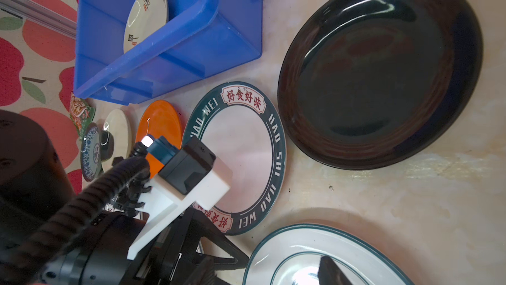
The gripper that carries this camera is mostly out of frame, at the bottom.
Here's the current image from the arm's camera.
lateral correction for the blue plastic bin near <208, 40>: Left.
range to the orange plate near <159, 123>: 34 cm.
end-effector offset to the black plate near <381, 68>: Right: 10 cm, up: 8 cm and forward: 12 cm.
tool tip to the blue plastic bin along axis: 17 cm.
